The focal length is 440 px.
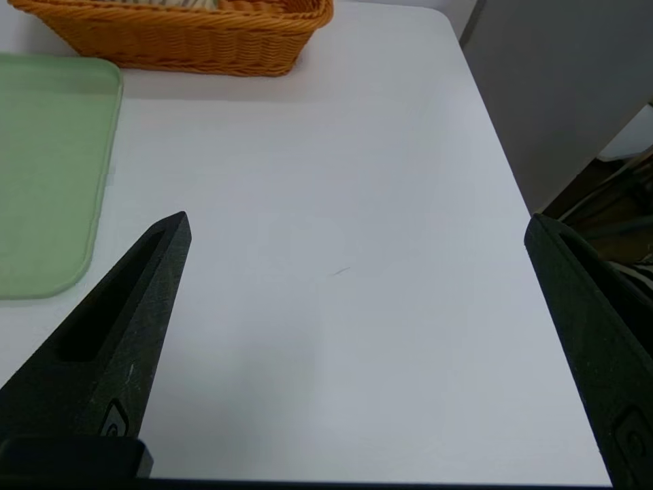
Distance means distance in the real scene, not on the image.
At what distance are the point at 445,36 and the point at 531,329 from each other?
1.310 feet

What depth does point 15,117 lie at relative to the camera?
0.403 metres

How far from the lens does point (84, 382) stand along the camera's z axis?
6.7 cm

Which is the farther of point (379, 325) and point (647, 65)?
point (647, 65)

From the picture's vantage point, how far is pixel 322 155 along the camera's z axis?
438 mm

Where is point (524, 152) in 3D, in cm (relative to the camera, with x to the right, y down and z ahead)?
(43.6, -20.5, 97.9)

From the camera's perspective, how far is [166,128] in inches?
16.76

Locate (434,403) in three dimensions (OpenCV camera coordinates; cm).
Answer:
(8.0, 11.7, 32.6)

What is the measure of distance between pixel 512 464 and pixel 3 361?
0.363 meters

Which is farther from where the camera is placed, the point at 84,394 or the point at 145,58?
the point at 145,58

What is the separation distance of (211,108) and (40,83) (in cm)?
16.8

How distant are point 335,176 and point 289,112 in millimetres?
94

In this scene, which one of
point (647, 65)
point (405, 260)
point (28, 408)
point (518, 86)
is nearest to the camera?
point (28, 408)

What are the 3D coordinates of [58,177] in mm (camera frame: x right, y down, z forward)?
(-233, -59, 378)

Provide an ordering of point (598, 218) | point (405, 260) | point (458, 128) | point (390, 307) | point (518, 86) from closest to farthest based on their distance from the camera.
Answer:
point (390, 307) < point (405, 260) < point (458, 128) < point (518, 86) < point (598, 218)

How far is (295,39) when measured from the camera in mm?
426

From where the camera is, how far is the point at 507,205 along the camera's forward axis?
439mm

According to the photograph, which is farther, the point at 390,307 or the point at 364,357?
the point at 390,307

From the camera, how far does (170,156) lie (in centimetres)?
41.0

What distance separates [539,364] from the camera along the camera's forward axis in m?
0.355

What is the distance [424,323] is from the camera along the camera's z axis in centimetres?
35.9

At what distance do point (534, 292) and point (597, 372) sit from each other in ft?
1.089

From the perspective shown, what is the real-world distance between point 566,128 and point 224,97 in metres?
0.707
